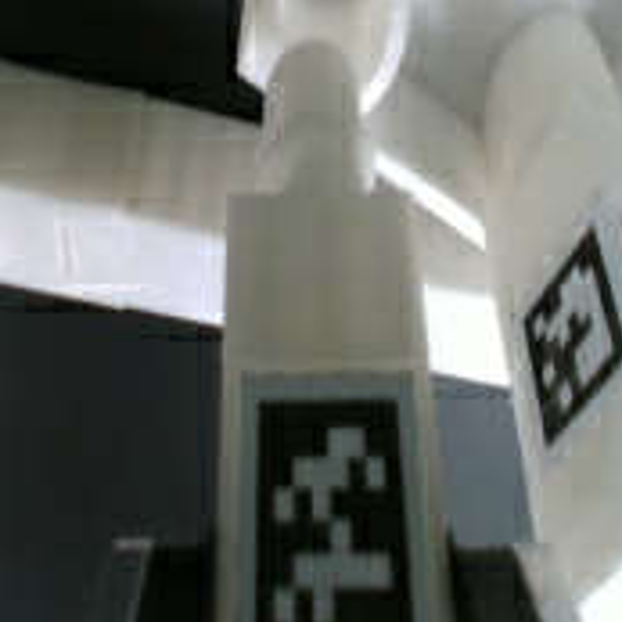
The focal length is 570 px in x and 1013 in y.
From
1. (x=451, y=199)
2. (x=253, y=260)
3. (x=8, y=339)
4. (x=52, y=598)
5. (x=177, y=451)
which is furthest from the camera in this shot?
(x=52, y=598)

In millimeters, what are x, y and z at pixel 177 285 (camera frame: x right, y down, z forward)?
(-36, -4, 154)

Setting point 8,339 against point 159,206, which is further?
point 8,339

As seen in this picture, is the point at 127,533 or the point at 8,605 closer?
the point at 127,533

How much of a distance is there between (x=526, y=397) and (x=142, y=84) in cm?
11.4

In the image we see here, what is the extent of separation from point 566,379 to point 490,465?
0.418 ft

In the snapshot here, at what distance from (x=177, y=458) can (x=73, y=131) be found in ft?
0.367

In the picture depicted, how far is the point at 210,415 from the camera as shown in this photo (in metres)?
0.231

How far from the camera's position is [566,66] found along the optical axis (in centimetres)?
14.1

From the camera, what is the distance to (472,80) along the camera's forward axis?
0.159m

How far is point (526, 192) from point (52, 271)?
123 mm

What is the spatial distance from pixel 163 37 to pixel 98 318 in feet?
0.247

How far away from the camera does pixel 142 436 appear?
237mm

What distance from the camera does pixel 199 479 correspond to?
0.823ft

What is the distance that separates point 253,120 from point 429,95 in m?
0.052

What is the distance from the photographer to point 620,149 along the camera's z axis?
0.129 m

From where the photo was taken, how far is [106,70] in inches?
6.38

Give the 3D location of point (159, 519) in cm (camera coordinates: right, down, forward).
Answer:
(-7.0, 5.5, 26.4)

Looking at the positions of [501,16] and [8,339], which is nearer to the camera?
[501,16]

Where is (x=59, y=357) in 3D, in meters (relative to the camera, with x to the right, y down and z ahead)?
(-0.097, 0.010, 0.216)

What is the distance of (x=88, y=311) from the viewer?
0.205 m

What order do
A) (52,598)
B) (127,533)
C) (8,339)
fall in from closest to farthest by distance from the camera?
1. (8,339)
2. (127,533)
3. (52,598)

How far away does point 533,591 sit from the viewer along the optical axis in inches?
2.91
